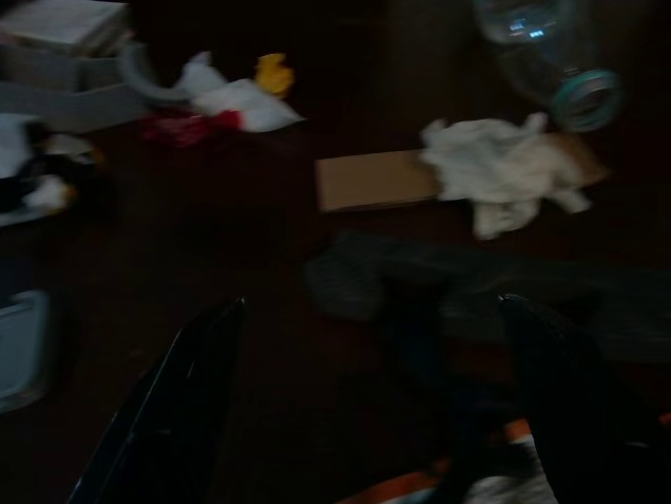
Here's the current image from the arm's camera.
Estimate how far the spot at pixel (21, 332) lies from the spot at pixel (193, 143) in the physical scene. Use metres. Answer: 0.157 metres.
What's the depth to the spot at pixel (193, 143) (metres)? Answer: 0.294 metres.
please estimate depth for the spot at pixel (547, 160)
Use metres. Answer: 0.235 metres.
Quick check: how far is the spot at pixel (535, 319) from the spot at pixel (294, 194) (metres)? Answer: 0.185 metres.
Range to the spot at pixel (294, 194) (metres)? Answer: 0.257 metres.
please estimate depth for the spot at pixel (535, 319)
Use metres. Answer: 0.092 metres.
Depth of the spot at pixel (21, 332) from the viewer (metres)? Answer: 0.191 metres.
Compared with the spot at pixel (517, 366), is the spot at pixel (3, 304) closer to the camera? Reply YES or NO. Answer: NO.
